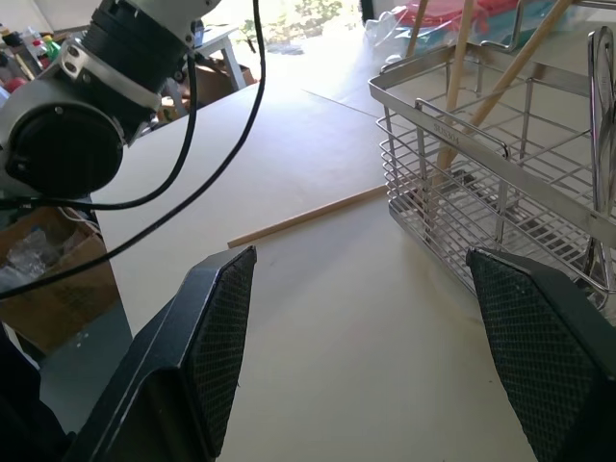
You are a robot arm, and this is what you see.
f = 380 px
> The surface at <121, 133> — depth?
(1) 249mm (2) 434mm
(1) 249mm
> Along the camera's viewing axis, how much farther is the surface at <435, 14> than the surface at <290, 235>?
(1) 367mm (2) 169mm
(2) 169mm
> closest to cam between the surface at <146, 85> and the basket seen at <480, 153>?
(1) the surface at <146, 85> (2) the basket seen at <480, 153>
(2) the basket seen at <480, 153>
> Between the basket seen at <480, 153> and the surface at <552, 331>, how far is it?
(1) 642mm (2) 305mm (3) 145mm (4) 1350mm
(3) 145mm
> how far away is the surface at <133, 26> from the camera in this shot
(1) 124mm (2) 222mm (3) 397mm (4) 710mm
(2) 222mm
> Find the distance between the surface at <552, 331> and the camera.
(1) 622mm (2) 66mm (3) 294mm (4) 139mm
(2) 66mm
